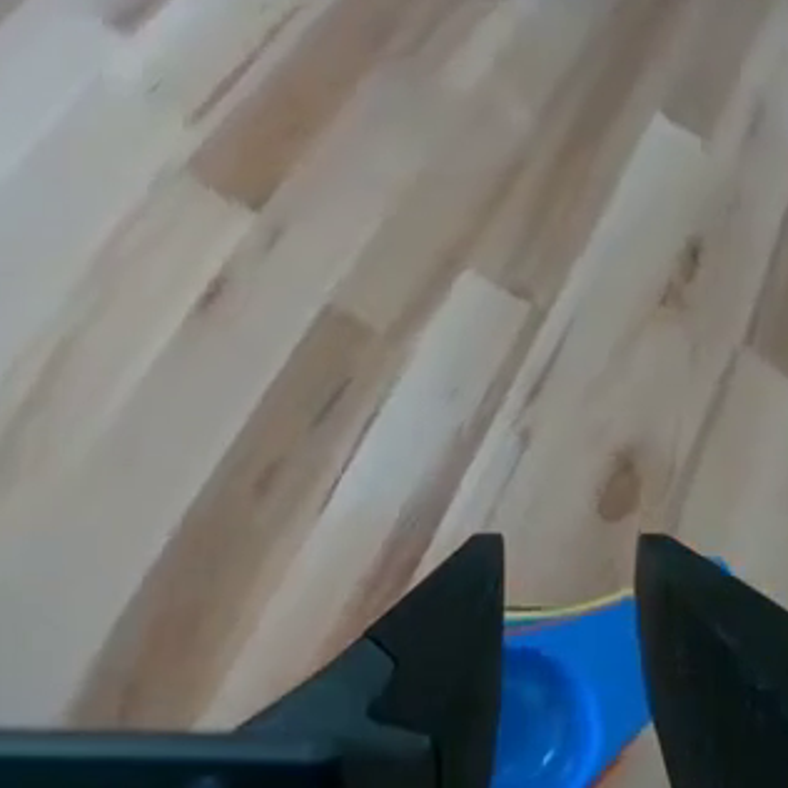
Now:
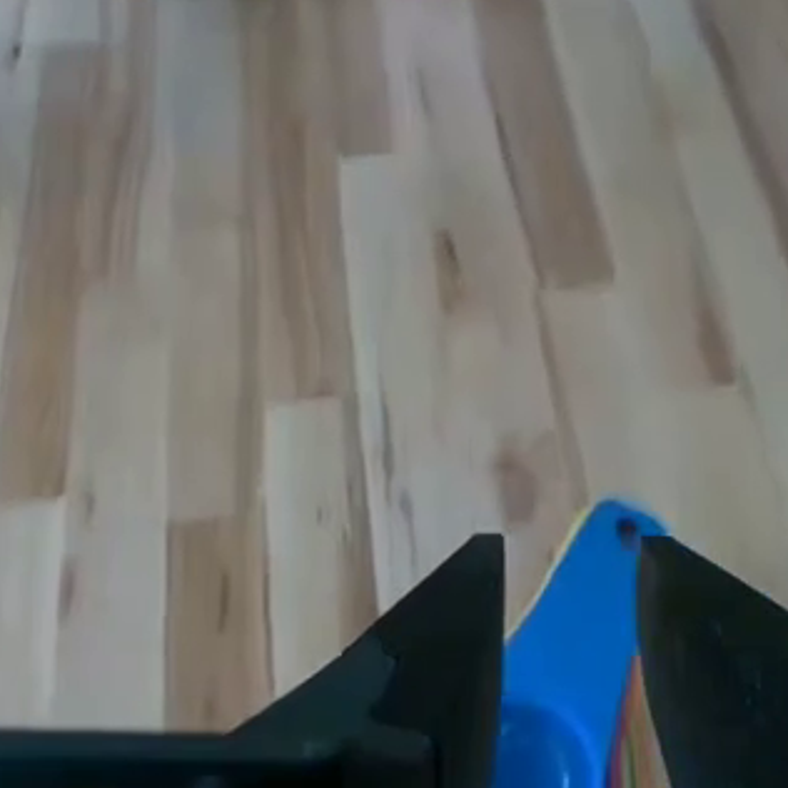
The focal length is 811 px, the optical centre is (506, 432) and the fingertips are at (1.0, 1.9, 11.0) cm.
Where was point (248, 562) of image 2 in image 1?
[368, 388]
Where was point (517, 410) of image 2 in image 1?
[660, 426]
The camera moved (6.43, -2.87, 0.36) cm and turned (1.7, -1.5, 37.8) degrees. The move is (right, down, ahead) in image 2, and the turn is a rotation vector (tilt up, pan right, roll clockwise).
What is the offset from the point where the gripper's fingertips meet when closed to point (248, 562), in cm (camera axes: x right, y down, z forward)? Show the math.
Same point in image 1: (368, 388)
Lens distortion: small
Corrected for the turn = (368, 388) rotated by (-1.7, 1.5, -37.8) degrees = (398, 497)
Shift in x = 398 - 248 = 150 px
Pixels from centre = 398 - 506 = -108 px
Depth = (focal length * move right - pixels from centre * move ahead) / shift = (811 * 6.43 - (-108) * 0.36) / 150 = (5214.73 - (-38.88)) / 150 = 5253.61 / 150 = 35.0 cm
Right of the camera = (x - centre x) * depth / focal length = (248 - 506) * 35.0 / 811 = -11.1 cm
Down from the camera = (y - centre y) * depth / focal length = (562 - 432) * 35.0 / 811 = 5.6 cm
Offset = (right, down, depth) - fingertips = (-11.1, 5.6, 35.0) - (1.0, 1.9, 11.0) = (-12.1, 3.7, 24.0) cm
Between the fingers? no
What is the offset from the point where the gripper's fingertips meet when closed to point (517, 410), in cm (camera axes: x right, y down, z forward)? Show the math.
Same point in image 1: (660, 426)
Lens distortion: small
Corrected for the turn = (660, 426) rotated by (-1.7, 1.5, -37.8) degrees = (652, 348)
Shift in x = 652 - 517 = 135 px
Pixels from centre = 652 - 506 = 146 px
Depth = (focal length * move right - pixels from centre * move ahead) / shift = (811 * 6.43 - 146 * 0.36) / 135 = (5214.73 - 52.56) / 135 = 5162.17 / 135 = 38.2 cm
Right of the camera = (x - centre x) * depth / focal length = (517 - 506) * 38.2 / 811 = 0.5 cm
Down from the camera = (y - centre y) * depth / focal length = (410 - 432) * 38.2 / 811 = -1.0 cm
Offset = (right, down, depth) - fingertips = (0.5, -1.0, 38.2) - (1.0, 1.9, 11.0) = (-0.5, -2.9, 27.2) cm
Between the fingers? no
